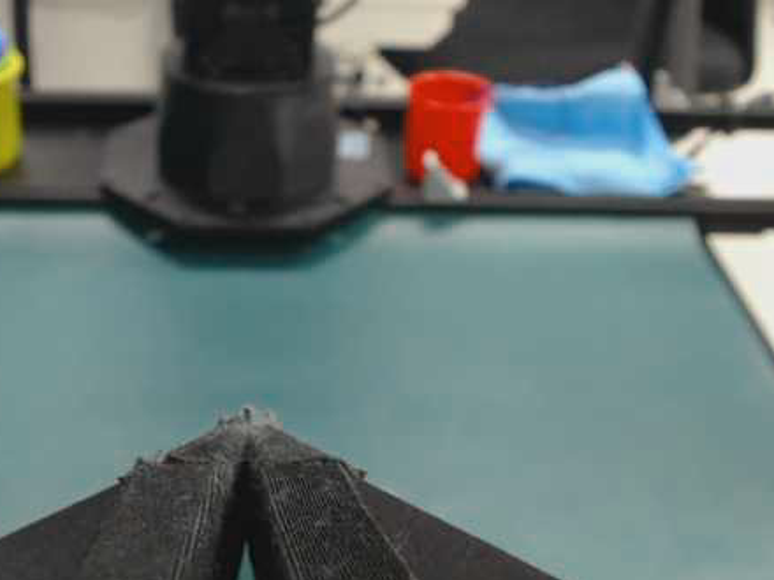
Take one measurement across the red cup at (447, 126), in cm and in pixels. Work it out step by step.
Real size ≈ 5.6 cm
Opposite edges: (405, 125), (478, 127)
Size in pixels = sqrt((478 - 405)^2 + (127 - 125)^2) = 73 px
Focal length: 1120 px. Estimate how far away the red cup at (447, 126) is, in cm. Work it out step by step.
Distance = focal length * real size / size in pixels = 1120 * 5.6 / 73 = 85.9 cm
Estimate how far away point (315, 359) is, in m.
0.692
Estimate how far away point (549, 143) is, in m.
0.905
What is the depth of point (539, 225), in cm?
85.8
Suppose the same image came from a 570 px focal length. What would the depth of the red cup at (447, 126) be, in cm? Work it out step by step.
Distance = focal length * real size / size in pixels = 570 * 5.6 / 73 = 43.7 cm
